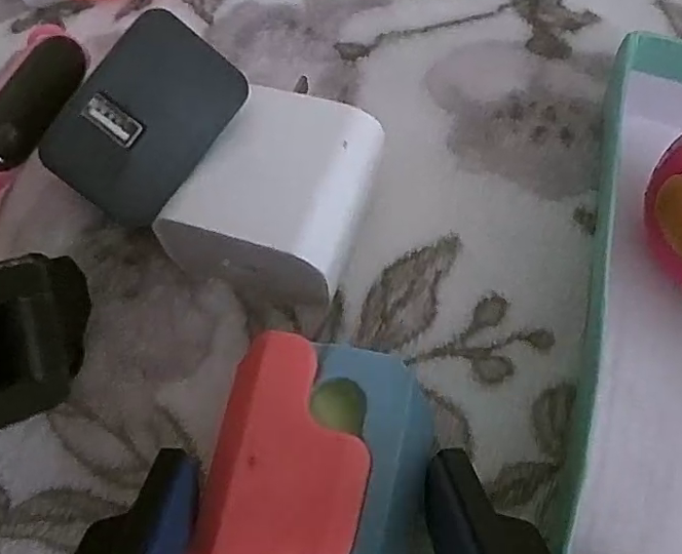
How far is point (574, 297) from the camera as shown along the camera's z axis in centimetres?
14.5

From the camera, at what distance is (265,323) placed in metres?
0.147

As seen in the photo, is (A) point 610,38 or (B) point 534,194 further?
(A) point 610,38

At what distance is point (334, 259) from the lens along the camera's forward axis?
0.432ft

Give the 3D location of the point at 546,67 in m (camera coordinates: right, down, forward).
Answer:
(0.062, -0.062, 0.174)

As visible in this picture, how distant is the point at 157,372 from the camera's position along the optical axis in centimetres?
14.4

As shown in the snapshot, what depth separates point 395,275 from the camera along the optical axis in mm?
150

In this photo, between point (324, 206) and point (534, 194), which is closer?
point (324, 206)

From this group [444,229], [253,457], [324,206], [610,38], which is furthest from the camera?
[610,38]

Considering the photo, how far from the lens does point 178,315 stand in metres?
0.150

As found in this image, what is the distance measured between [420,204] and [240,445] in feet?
0.254

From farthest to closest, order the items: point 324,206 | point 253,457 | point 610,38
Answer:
point 610,38 → point 324,206 → point 253,457

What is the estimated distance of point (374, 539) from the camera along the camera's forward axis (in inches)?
4.16

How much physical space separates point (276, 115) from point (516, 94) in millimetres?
73

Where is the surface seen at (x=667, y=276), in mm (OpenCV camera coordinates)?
(80, -1, 141)

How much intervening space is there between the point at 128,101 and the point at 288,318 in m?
0.061

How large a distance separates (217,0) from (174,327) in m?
0.118

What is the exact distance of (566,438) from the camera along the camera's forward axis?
0.131m

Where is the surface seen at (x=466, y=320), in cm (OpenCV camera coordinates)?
(2.9, 1.0, 14.4)

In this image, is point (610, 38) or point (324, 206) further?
point (610, 38)

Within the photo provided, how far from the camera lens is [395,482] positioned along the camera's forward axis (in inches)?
4.37

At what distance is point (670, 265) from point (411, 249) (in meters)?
0.062

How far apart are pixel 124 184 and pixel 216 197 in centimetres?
2.0
